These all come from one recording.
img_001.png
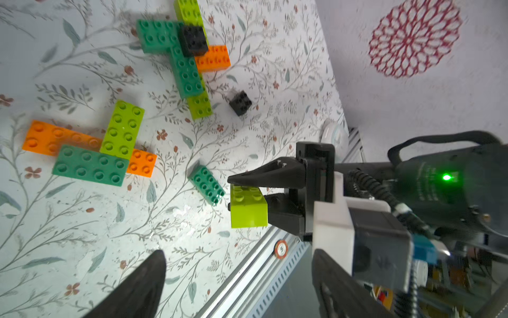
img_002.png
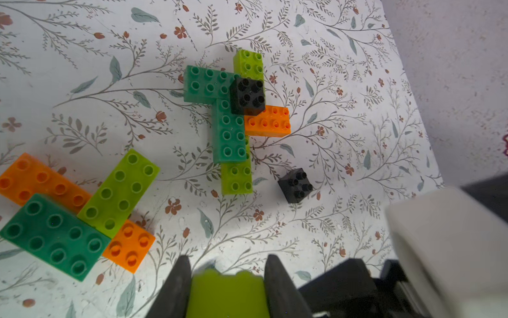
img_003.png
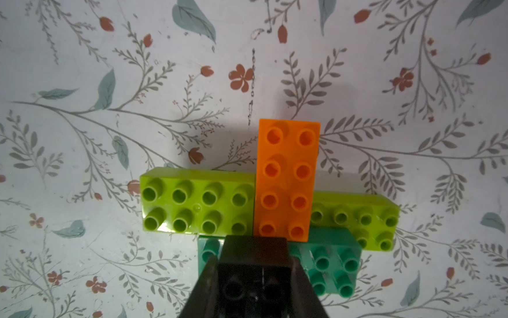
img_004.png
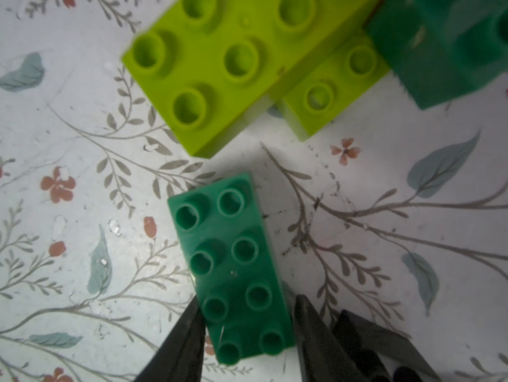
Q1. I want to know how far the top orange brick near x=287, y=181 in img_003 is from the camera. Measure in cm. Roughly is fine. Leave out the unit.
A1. 10

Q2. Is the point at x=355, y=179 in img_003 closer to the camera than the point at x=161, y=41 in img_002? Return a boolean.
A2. true

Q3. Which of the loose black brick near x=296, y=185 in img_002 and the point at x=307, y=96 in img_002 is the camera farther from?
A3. point at x=307, y=96 in img_002

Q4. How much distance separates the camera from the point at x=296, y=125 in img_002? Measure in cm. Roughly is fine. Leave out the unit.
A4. 33

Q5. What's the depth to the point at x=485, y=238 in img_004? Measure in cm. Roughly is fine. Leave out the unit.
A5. 9

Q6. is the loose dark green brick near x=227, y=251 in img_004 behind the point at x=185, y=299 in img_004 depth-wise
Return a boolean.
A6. false

